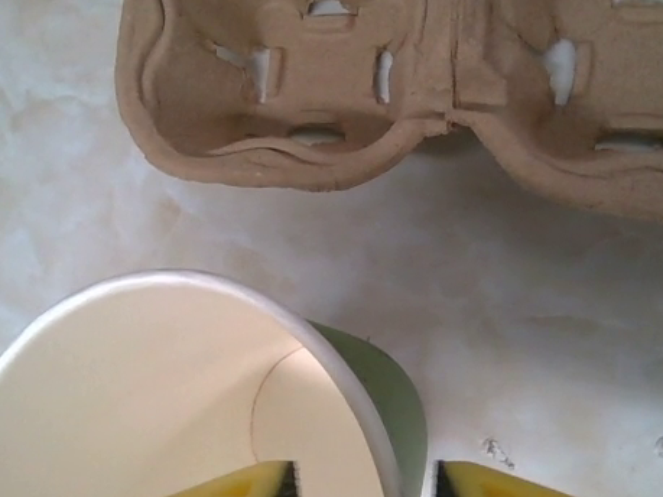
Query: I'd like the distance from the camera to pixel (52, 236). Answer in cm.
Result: 24.0cm
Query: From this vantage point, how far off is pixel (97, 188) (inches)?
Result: 9.3in
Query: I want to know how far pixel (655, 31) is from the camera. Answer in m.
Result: 0.177m
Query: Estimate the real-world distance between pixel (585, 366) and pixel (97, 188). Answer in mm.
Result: 196mm
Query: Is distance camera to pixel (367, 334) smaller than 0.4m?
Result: yes
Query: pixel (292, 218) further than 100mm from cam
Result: yes
